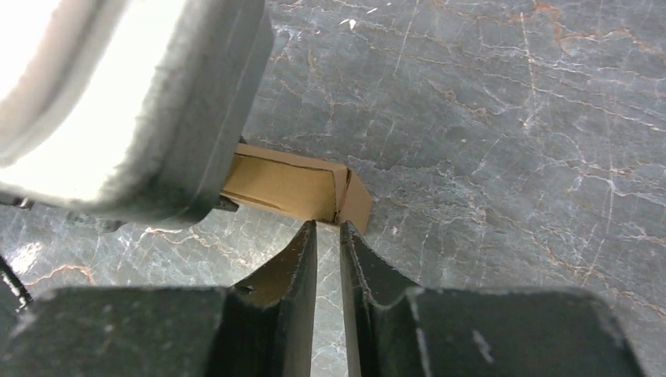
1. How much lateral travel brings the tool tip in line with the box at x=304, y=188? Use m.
Around 0.01 metres left.
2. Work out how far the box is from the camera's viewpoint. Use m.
0.15 metres from the camera.
